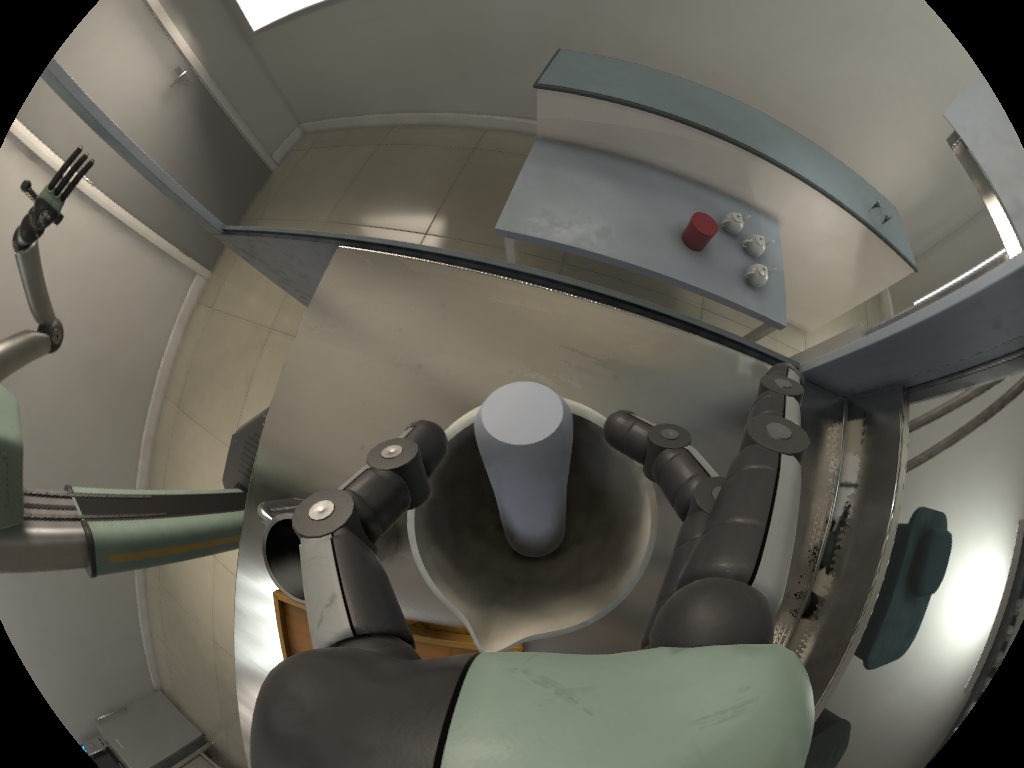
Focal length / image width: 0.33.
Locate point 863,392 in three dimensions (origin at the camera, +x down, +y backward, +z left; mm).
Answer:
(11, -260, -438)

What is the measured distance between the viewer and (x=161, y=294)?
1109mm

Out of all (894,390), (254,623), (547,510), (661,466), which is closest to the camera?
(661,466)

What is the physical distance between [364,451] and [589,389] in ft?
0.746

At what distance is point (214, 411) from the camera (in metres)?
1.233

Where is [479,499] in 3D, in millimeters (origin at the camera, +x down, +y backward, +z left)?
(86, -244, 24)

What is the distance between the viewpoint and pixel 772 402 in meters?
0.075

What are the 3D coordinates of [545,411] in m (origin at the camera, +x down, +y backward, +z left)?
(0.011, -0.130, -0.013)

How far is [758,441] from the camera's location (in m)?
0.061

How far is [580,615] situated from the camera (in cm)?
14.5

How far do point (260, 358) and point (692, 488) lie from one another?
170.5 cm

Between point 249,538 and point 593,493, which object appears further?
point 249,538

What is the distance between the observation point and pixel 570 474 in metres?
0.246

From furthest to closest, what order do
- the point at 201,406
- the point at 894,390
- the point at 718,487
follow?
the point at 201,406
the point at 894,390
the point at 718,487

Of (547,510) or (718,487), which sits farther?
(547,510)

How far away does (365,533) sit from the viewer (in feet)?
0.291

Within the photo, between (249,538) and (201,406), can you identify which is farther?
(201,406)

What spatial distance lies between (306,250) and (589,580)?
1.728ft

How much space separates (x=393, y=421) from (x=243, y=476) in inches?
41.61

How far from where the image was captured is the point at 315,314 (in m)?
0.346

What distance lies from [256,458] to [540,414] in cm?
37.0

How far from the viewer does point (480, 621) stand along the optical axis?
14.9cm

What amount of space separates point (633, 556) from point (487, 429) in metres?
0.110
